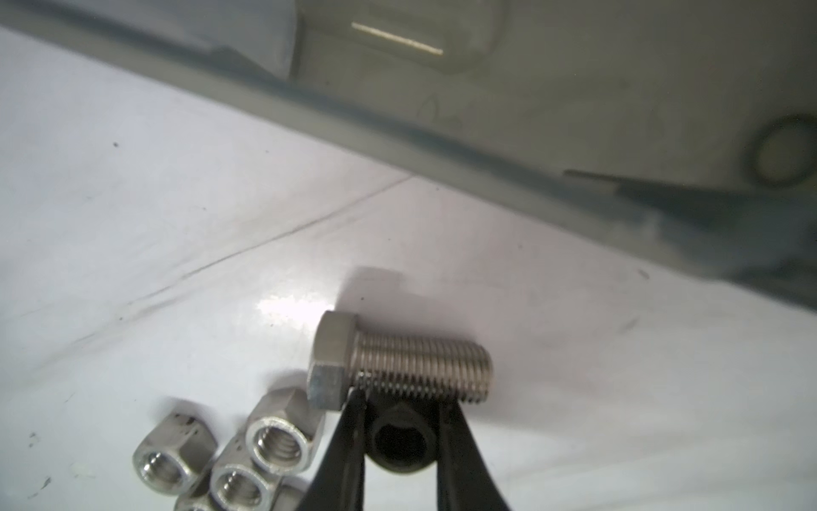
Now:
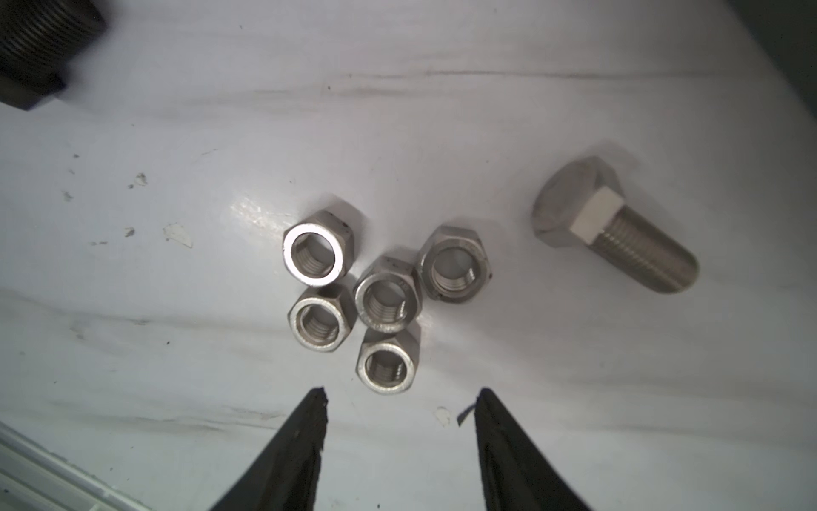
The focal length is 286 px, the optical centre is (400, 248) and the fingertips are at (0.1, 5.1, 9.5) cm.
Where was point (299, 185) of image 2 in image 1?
[142, 400]
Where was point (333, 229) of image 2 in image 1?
[169, 441]
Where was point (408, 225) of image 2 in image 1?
[240, 400]
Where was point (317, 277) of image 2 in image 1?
[179, 485]
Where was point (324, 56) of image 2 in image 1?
[104, 296]
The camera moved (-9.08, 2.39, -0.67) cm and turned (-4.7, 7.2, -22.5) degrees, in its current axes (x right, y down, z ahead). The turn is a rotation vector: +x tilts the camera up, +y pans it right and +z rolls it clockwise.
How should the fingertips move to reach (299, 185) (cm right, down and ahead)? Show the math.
In image 1: (142, 400)
Lens distortion: small
With the camera's turn undone = (142, 400) rotated by (4.7, -7.2, 22.5) degrees = (36, 263)
Shift in x = 36 - 299 = -263 px
Pixels from centre = 36 - 400 = -364 px
Depth = (focal length * move right - pixels from centre * move ahead) / shift = (286 * (-9.08) - (-364) * (-0.67)) / (-263) = (-2596.88 - 243.88) / (-263) = -2840.76 / (-263) = 10.8 cm
Right of the camera ~ -3.8 cm
Down from the camera ~ -2.2 cm
Offset = (right, down, depth) - fingertips = (-3.8, -2.2, 10.8) - (0.1, 5.1, 9.5) = (-3.9, -7.3, 1.3) cm
If I closed now, would that point be between the fingertips? no
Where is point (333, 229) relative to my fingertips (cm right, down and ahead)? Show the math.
In image 1: (169, 441)
Lens distortion: small
With the camera's turn undone = (169, 441) rotated by (4.7, -7.2, 22.5) degrees = (54, 315)
Shift in x = 54 - 333 = -279 px
Pixels from centre = 54 - 400 = -346 px
Depth = (focal length * move right - pixels from centre * move ahead) / shift = (286 * (-9.08) - (-346) * (-0.67)) / (-279) = (-2596.88 - 231.82) / (-279) = -2828.7 / (-279) = 10.1 cm
Right of the camera = (x - centre x) * depth / focal length = (333 - 400) * 10.1 / 286 = -2.4 cm
Down from the camera = (y - centre y) * depth / focal length = (229 - 248) * 10.1 / 286 = -0.7 cm
Offset = (right, down, depth) - fingertips = (-2.4, -0.7, 10.1) - (0.1, 5.1, 9.5) = (-2.5, -5.8, 0.6) cm
If I closed now, would that point be between the fingertips? no
